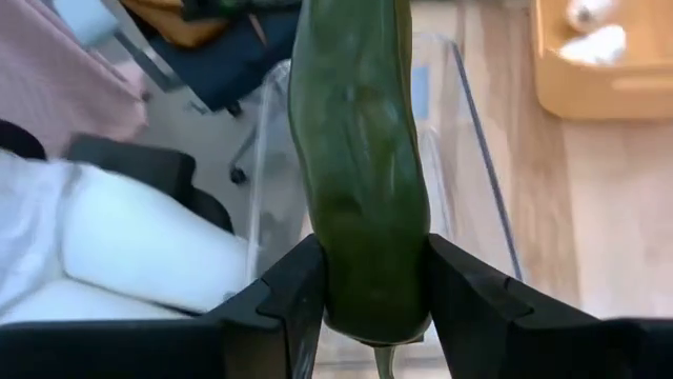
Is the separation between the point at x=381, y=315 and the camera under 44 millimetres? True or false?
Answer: false
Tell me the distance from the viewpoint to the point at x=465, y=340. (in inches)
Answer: The point at x=465, y=340 sits about 2.9 inches away.
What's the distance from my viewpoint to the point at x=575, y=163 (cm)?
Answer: Somewhere near 29.9 centimetres.
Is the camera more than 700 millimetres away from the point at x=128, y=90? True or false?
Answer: true
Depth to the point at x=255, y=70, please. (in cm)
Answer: About 95.6 centimetres.
